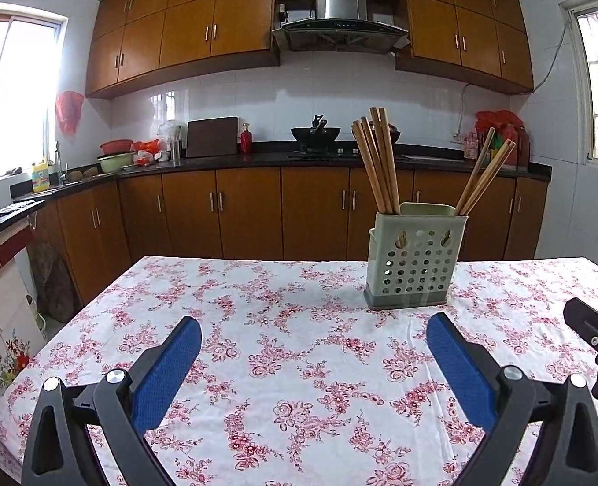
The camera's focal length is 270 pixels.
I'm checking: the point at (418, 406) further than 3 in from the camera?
Yes
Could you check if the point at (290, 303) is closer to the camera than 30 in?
Yes
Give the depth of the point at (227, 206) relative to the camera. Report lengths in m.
1.479 m
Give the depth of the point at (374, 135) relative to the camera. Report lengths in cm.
26.1 cm
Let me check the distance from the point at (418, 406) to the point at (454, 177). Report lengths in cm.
147.9 cm
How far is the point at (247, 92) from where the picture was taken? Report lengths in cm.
174.4 cm
